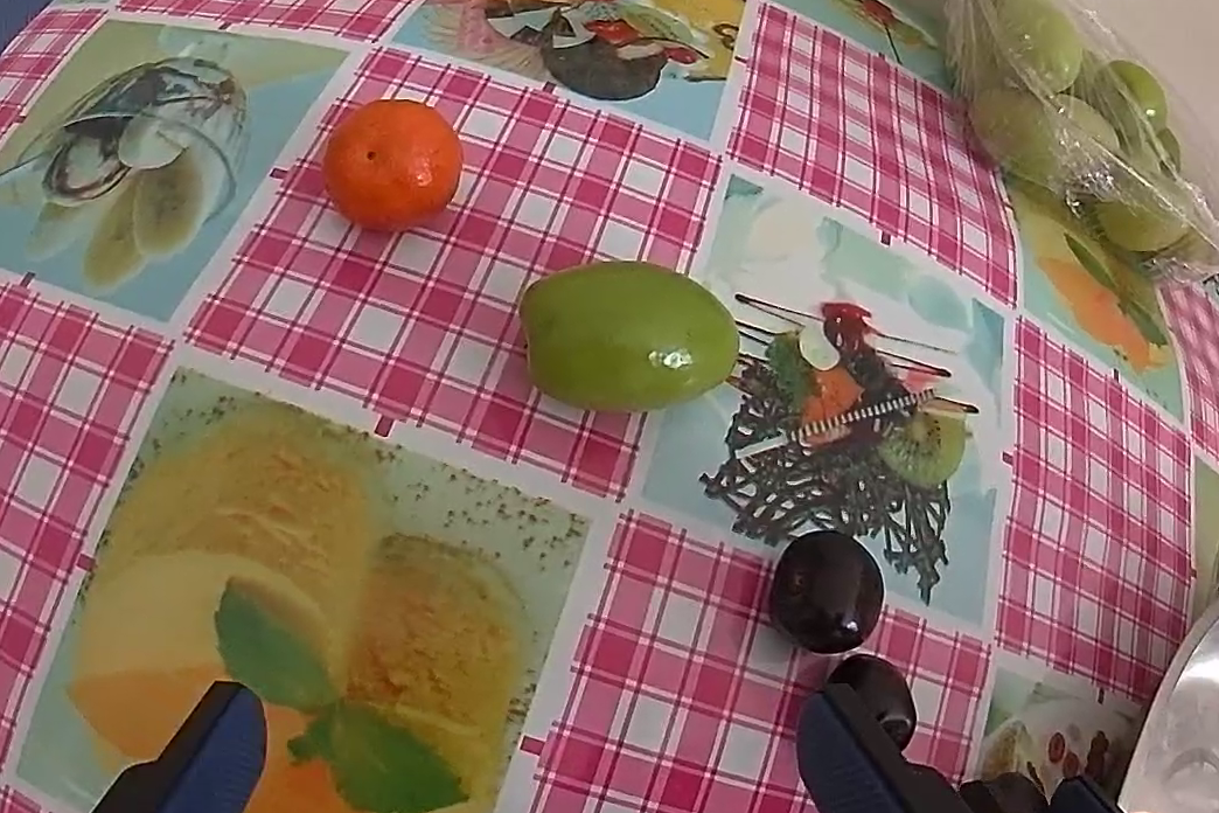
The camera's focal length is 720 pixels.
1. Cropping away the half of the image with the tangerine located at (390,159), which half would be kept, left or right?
Right.
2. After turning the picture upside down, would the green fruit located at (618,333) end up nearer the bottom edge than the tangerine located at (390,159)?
No.
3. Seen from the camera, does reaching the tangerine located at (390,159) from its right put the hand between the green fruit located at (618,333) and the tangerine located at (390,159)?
Yes.
